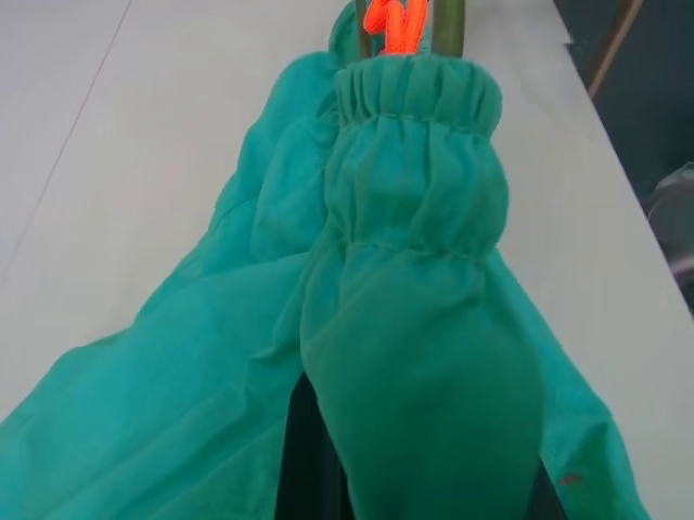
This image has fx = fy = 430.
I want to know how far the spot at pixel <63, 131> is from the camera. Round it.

About 32 centimeters from the camera.

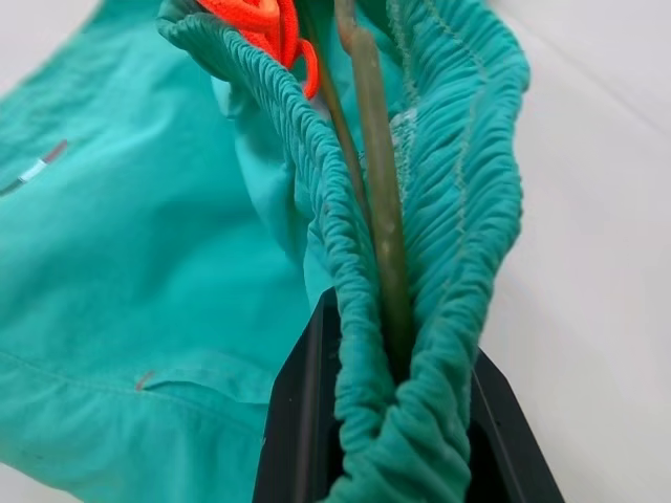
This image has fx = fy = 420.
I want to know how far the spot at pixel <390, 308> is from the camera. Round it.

About 7 centimeters from the camera.

